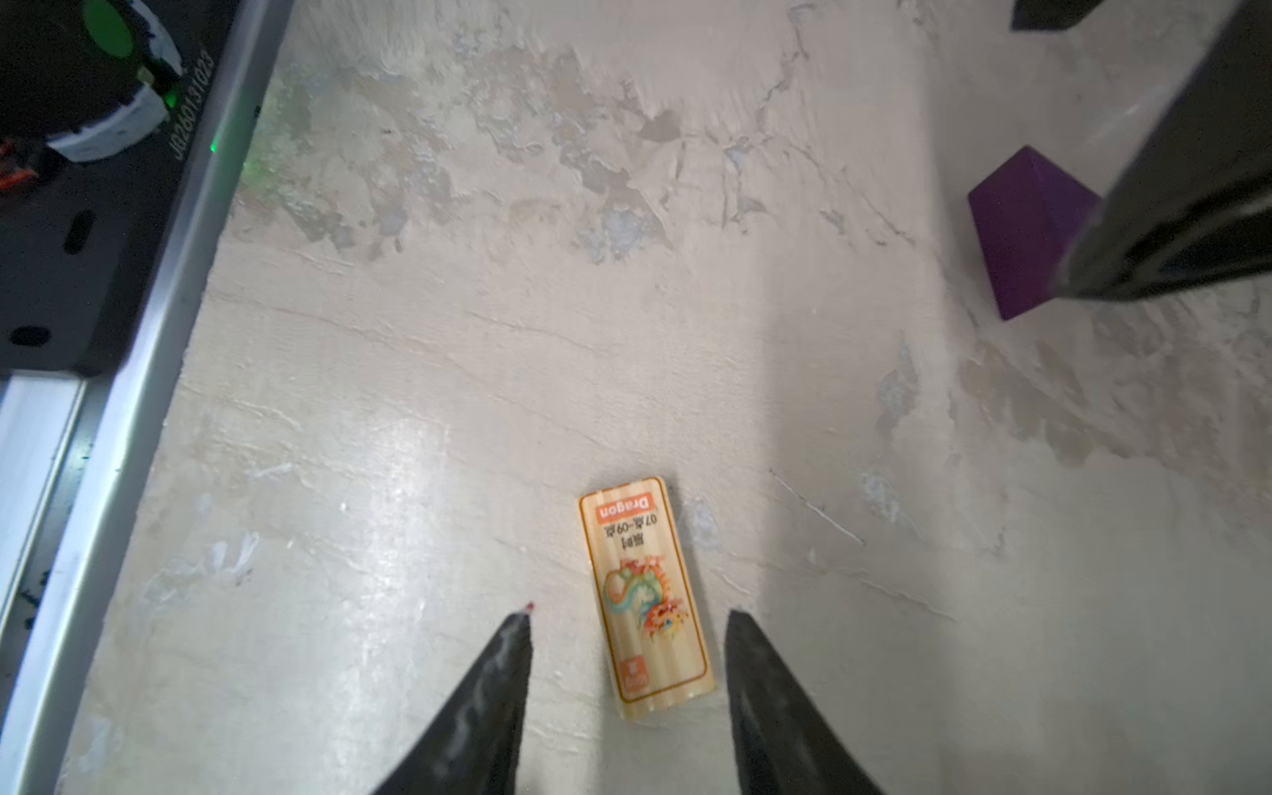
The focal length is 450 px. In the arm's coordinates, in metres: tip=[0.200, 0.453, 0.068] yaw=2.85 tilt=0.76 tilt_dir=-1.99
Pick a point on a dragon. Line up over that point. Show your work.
Dragon: at (638, 586)
Where the gripper would land: (608, 614)
Error right in the image ≈ 0.009 m
Error up in the image ≈ 0.008 m
Image right, in the arm's axes = (cos(yaw), sin(yaw)) = (cos(2.85), sin(2.85)) = (-0.958, 0.287)
Image up, in the arm's axes = (-sin(yaw), cos(yaw)) = (-0.287, -0.958)
Move = error right × image right + error up × image up = 0.009 × (-0.958, 0.287) + 0.008 × (-0.287, -0.958) = (-0.011, -0.005) m
Target = tip + move = (0.200, 0.453) + (-0.011, -0.005) = (0.189, 0.448) m
Length of the move = √((-0.011)² + (-0.005)²) = 0.012 m
Lined up before moving (within 0.02 m)? 0.012 < 0.02, so yes
